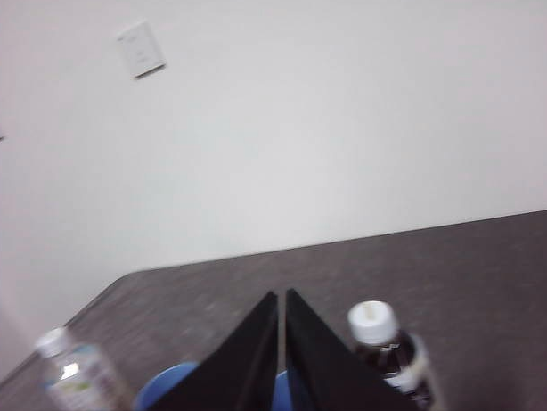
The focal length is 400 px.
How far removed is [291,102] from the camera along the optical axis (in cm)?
76.3

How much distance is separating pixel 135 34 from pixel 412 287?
27.92 inches

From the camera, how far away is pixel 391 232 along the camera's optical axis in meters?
0.806

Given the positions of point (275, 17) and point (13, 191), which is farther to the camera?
point (13, 191)

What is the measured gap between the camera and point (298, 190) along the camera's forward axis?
0.839 m

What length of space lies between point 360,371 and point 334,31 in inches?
27.34

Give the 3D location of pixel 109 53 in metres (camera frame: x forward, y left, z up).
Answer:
(0.854, 0.345, 0.318)

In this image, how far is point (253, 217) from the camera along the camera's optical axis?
0.909 m

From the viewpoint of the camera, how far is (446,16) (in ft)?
2.029

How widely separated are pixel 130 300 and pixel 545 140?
902 millimetres

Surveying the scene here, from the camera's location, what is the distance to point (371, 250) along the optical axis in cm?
77.1

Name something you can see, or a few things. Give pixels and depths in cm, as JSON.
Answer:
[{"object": "pale bottle", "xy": [77, 378], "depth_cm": 44.2}, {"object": "dark bottle", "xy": [386, 353], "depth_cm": 29.2}]

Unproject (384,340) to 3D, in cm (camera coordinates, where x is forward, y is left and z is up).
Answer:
(29.1, -8.0, -9.8)

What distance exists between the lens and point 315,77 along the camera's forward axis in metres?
0.727

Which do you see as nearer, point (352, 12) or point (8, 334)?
point (352, 12)

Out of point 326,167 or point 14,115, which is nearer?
point 326,167

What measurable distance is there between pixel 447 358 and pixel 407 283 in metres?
0.169

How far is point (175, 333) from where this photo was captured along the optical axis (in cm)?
75.6
